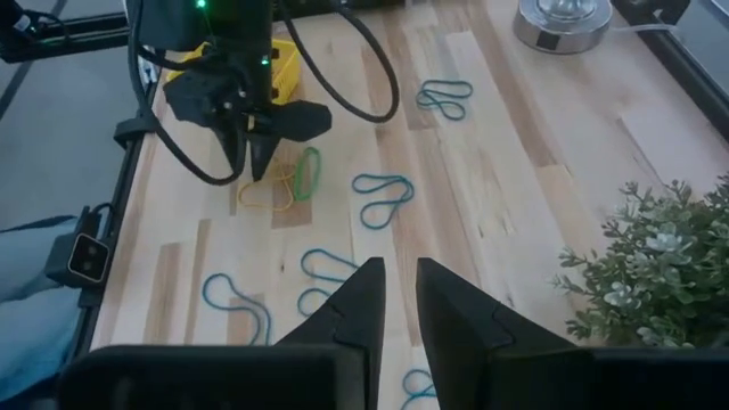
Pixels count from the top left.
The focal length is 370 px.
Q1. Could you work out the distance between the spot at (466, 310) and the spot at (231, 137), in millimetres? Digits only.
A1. 390

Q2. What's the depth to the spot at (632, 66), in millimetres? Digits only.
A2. 501

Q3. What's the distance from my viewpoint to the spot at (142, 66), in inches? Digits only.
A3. 22.6

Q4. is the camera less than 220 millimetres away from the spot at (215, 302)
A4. No.

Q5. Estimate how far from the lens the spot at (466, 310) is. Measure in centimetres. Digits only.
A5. 7.2

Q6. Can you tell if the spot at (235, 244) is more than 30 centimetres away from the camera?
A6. Yes.

